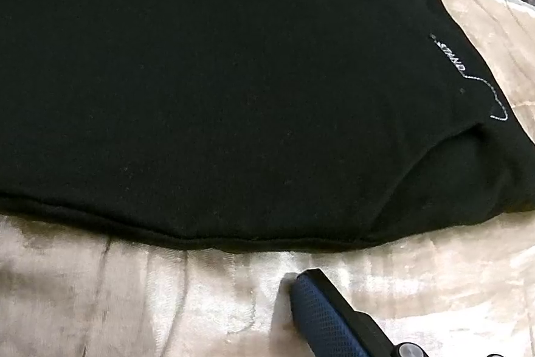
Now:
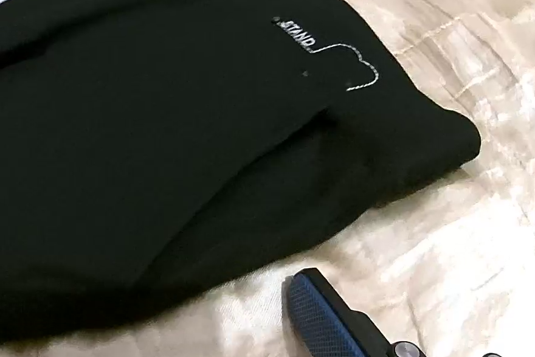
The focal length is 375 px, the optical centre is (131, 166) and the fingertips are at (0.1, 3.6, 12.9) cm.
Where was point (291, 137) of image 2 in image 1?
[462, 133]
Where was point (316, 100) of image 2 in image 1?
[475, 114]
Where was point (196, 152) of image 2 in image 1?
[397, 113]
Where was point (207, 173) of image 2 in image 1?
[410, 133]
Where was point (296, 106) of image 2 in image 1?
[463, 111]
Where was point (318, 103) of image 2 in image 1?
[476, 116]
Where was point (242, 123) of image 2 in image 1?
[427, 105]
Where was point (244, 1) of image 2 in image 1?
[403, 9]
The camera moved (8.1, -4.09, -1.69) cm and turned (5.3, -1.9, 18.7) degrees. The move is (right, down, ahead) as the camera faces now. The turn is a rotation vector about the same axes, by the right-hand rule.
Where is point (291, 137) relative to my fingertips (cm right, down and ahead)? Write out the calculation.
Match in image 1: (462, 133)
Lens distortion: too large to triangulate
Estimated depth ≈ 13.5 cm
Right of the camera ≈ 6.1 cm
Down from the camera ≈ -1.1 cm
Offset = (right, down, depth) − fingertips = (6.1, -1.1, 13.5) − (0.1, 3.6, 12.9) = (6.0, -4.7, 0.6) cm
If I closed now, would that point be between the fingertips? no
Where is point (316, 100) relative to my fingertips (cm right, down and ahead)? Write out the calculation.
Match in image 1: (475, 114)
Lens distortion: too large to triangulate
Estimated depth ≈ 14.1 cm
Right of the camera ≈ 7.7 cm
Down from the camera ≈ -2.7 cm
Offset = (right, down, depth) − fingertips = (7.7, -2.7, 14.1) − (0.1, 3.6, 12.9) = (7.6, -6.3, 1.2) cm
If I closed now, would that point be between the fingertips? no
